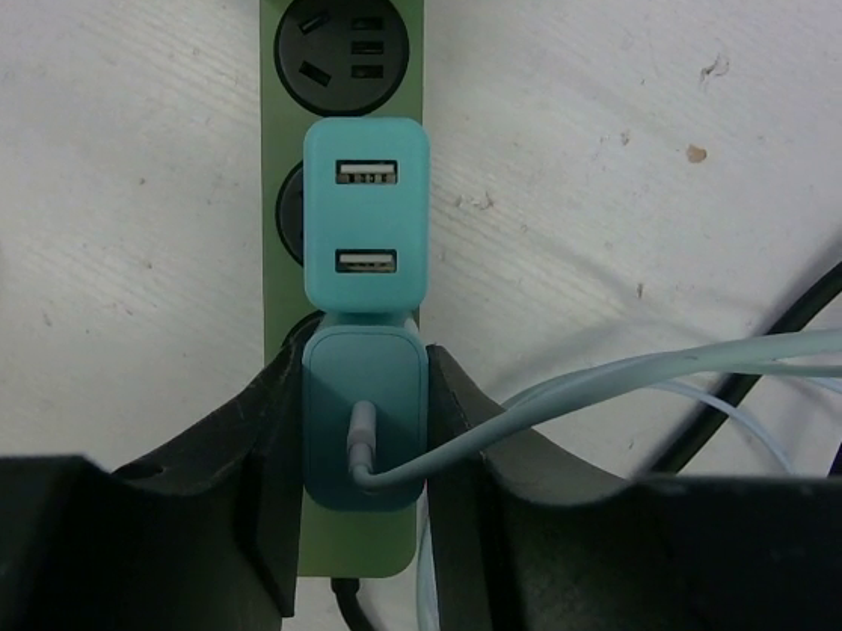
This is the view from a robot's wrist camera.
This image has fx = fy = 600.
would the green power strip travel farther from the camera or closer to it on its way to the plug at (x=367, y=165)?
closer
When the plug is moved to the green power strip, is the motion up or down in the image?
down
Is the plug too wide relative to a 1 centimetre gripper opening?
yes
